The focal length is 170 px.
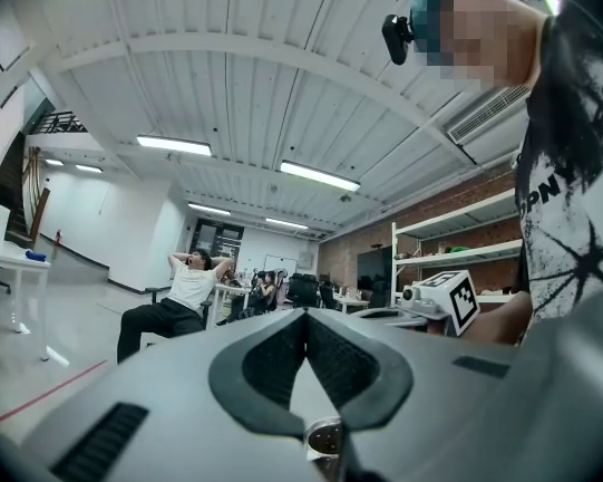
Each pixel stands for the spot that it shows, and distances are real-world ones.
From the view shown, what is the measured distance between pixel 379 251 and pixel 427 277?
90.3 cm

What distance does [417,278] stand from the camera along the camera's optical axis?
2329 mm

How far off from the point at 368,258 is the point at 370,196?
4.418ft

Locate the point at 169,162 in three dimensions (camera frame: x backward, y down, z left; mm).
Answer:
(-2814, -1617, 2802)

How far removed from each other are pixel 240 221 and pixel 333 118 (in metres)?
4.169

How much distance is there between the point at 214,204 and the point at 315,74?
14.155 ft

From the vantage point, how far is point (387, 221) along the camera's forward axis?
3337 millimetres

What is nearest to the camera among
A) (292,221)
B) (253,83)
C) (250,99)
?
(253,83)

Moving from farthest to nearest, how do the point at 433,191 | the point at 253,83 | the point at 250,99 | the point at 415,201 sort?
1. the point at 415,201
2. the point at 433,191
3. the point at 250,99
4. the point at 253,83

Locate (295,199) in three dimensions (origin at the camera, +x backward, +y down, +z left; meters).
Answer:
(-4.016, -1.023, 0.139)

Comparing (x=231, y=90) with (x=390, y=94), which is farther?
(x=231, y=90)

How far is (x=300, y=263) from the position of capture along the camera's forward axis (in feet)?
17.634

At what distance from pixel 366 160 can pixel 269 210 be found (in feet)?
10.595

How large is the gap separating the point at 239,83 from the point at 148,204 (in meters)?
3.756

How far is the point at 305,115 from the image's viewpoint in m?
1.714

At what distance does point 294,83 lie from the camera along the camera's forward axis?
1306mm

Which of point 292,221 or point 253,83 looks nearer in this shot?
point 253,83

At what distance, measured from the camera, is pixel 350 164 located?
8.197 feet

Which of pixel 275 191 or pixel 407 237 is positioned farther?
pixel 275 191

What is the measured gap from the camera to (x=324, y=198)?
3.747 metres

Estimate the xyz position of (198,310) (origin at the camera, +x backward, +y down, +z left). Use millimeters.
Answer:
(-1425, 679, 977)

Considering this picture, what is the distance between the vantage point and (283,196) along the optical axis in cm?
399.4

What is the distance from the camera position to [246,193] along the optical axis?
403.4 cm
